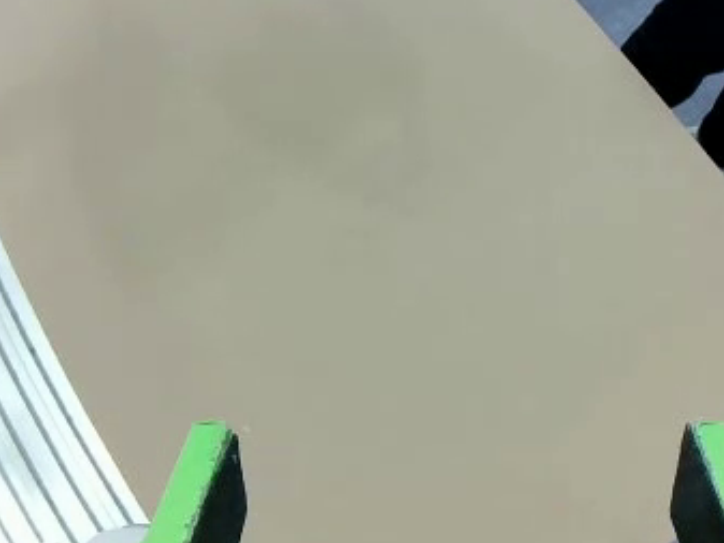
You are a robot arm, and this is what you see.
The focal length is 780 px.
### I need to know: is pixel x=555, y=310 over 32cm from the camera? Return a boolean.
True

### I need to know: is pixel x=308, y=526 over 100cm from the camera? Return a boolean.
False

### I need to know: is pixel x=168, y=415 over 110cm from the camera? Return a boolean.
False

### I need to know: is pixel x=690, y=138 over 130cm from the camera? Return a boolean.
False

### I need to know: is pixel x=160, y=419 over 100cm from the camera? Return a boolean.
False

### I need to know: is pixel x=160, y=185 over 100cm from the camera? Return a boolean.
False

